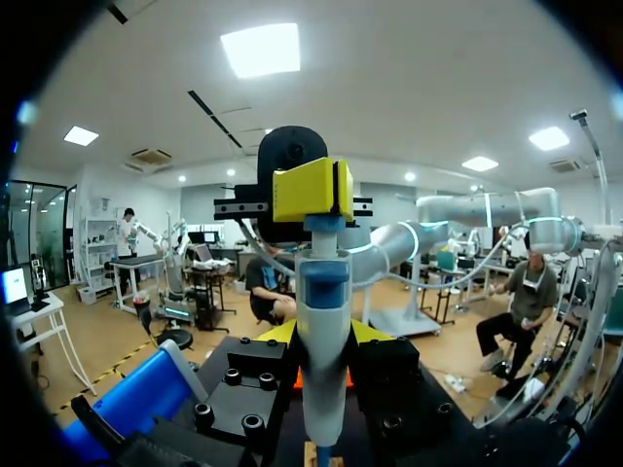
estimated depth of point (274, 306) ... 6.1 feet
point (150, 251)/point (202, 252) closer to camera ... Point (202, 252)
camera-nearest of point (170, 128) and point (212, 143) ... Point (170, 128)
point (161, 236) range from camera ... 6.8 feet
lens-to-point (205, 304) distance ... 7.7 feet
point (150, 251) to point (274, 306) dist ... 14.5 feet
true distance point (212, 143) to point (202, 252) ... 6.1 feet
